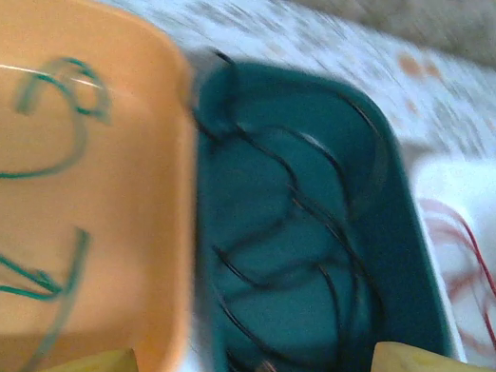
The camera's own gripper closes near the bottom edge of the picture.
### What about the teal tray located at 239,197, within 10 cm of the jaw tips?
No.

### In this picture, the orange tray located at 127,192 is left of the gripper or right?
Left.

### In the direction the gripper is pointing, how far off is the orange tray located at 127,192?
Approx. 17.2 cm.

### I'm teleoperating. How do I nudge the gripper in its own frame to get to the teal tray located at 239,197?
Left: 0.9 cm, then down: 3.3 cm, then forward: 20.3 cm.

